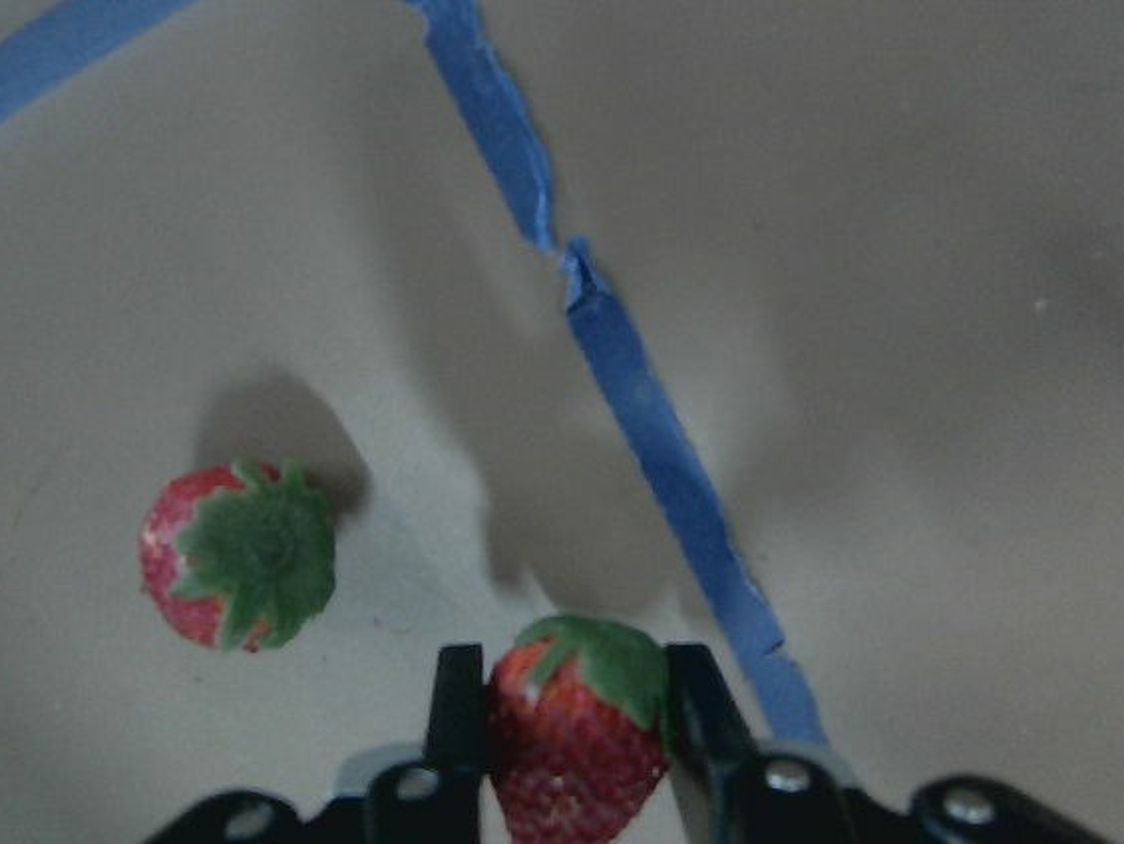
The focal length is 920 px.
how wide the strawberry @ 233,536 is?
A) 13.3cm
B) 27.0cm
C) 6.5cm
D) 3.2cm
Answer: D
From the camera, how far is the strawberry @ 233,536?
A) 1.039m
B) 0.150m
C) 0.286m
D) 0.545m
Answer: B
